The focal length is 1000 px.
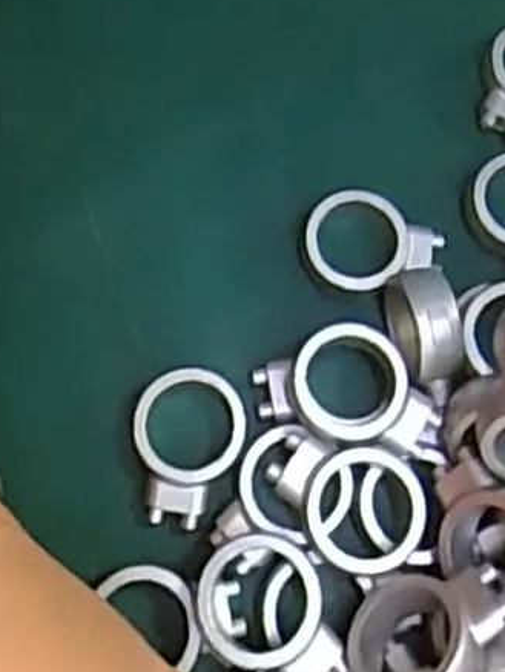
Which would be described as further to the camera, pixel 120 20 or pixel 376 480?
pixel 120 20

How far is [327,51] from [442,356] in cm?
9.2

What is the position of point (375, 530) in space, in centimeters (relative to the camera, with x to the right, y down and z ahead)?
(2.7, 4.1, 22.9)

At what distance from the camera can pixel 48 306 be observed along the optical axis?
24.7 centimetres

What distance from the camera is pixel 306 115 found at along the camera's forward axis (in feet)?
0.852

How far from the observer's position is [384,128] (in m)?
0.259

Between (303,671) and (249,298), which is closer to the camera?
(303,671)

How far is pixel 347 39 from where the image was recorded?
0.264 m

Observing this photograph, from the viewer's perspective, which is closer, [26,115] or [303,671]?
[303,671]

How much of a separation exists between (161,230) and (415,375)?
73 mm

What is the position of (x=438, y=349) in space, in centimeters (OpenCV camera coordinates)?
(4.1, 0.2, 22.6)

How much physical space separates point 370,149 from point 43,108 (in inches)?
3.43

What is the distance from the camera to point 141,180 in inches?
10.07

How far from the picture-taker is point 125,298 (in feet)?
0.814

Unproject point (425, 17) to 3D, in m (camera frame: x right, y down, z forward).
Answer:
(0.048, -0.088, 0.266)

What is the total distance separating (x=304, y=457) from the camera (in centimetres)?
22.3

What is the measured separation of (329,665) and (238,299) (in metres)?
0.083

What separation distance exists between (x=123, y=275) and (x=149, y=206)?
20 mm

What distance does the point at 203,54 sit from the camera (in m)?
0.262

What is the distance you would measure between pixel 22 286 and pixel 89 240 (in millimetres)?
20

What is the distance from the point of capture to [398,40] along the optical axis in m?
0.265
